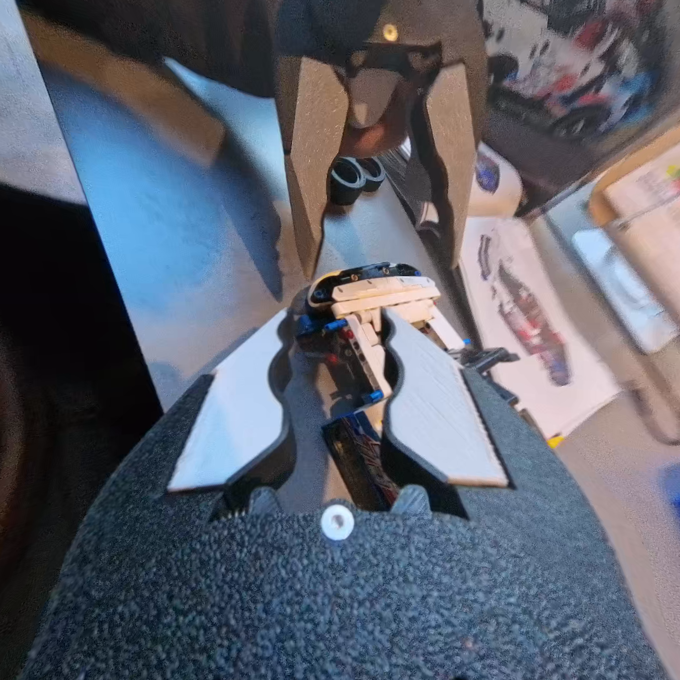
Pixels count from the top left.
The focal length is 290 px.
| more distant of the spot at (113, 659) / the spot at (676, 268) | spot at (676, 268) |
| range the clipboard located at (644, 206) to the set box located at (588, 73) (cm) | 17.8 |
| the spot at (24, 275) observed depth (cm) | 24.2 |
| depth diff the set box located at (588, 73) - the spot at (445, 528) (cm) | 27.5 |
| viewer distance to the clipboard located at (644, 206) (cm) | 37.3 |
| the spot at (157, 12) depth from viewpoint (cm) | 19.9 |
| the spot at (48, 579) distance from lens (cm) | 18.4 |
